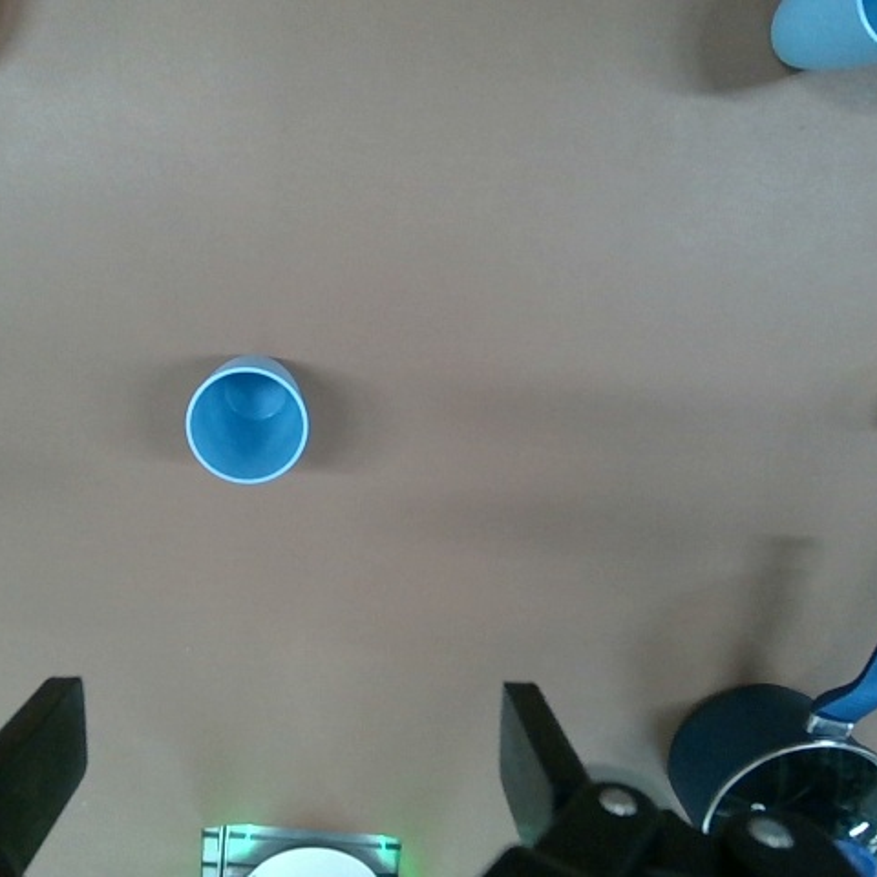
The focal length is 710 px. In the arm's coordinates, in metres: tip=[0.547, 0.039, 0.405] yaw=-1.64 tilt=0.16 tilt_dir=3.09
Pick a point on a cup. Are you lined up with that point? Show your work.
Cup: pixel (245, 412)
Spot straight below the gripper: (325, 376)
Offset right in the picture ≈ -0.062 m
Offset up in the picture ≈ -0.025 m
Picture right, in the arm's axes = (cos(yaw), sin(yaw)) = (cos(-1.64), sin(-1.64)) = (-0.069, -0.998)
Picture up, in the arm's axes = (-sin(yaw), cos(yaw)) = (0.998, -0.069)
Move = offset right × picture right + offset up × picture up = -0.062 × (-0.069, -0.998) + (-0.025) × (0.998, -0.069) = (-0.021, 0.064) m
New position = tip + move = (0.547, 0.039) + (-0.021, 0.064) = (0.526, 0.103) m
Distance to move = √((-0.021)² + 0.064²) = 0.067 m
Lined up (within 0.02 m)? 0.067 ≥ 0.02, so no
